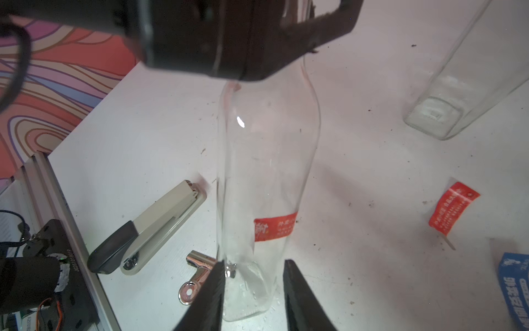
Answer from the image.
Operator: How long is it, the red label seen at (460, 195), in cm? Roughly is fine. Use a full sentence.
Robot: Judging from the image, the red label seen at (460, 195) is about 5 centimeters long.
